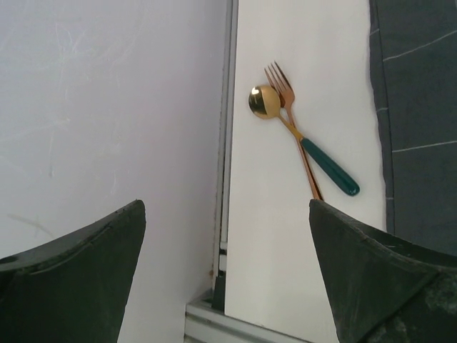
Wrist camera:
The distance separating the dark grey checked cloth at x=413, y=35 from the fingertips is 26 cm.
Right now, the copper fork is 26 cm from the gripper tips.
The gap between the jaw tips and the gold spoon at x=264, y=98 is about 23 cm.
